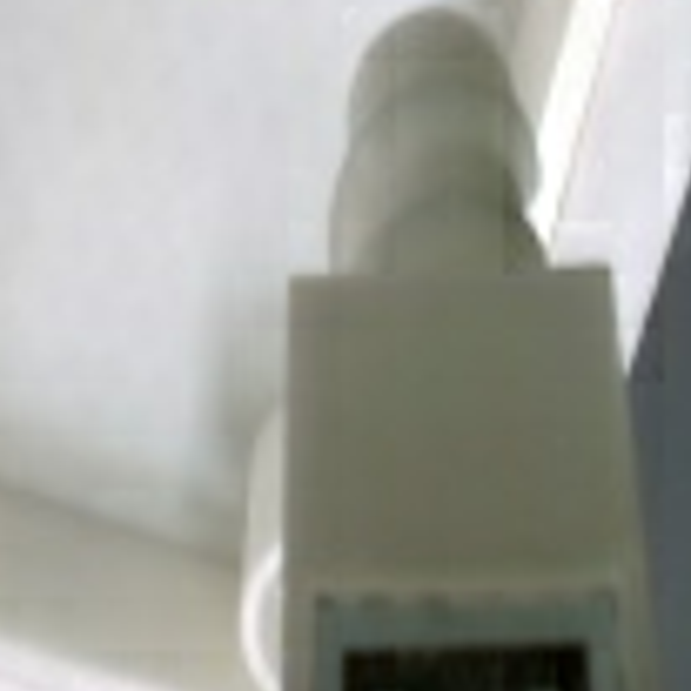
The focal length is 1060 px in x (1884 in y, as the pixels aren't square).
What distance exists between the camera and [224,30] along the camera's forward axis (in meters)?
0.204

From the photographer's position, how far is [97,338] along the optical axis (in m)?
0.228

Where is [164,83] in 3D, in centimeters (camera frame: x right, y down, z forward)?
(-3.5, -2.8, 20.8)

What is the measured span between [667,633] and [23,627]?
0.154 metres

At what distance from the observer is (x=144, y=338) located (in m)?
0.228

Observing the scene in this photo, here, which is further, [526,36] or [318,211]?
[318,211]

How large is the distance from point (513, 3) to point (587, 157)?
2.7 cm

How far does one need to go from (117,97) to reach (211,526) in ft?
0.210

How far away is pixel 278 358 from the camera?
9.05 inches

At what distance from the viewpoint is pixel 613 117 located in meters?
0.180

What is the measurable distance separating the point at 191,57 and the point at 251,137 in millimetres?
15

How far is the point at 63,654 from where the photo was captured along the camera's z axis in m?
0.224

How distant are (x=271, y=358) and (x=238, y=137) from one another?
0.103 ft

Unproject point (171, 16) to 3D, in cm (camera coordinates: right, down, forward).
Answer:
(-3.3, -3.5, 20.3)

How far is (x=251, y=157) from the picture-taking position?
21.3 cm

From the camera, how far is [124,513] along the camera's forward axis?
244mm

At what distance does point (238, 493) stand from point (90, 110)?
61 mm

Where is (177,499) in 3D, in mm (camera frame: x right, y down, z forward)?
(-38, 20, 243)

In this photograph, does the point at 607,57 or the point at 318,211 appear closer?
the point at 607,57

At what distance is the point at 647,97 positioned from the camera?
0.179 m
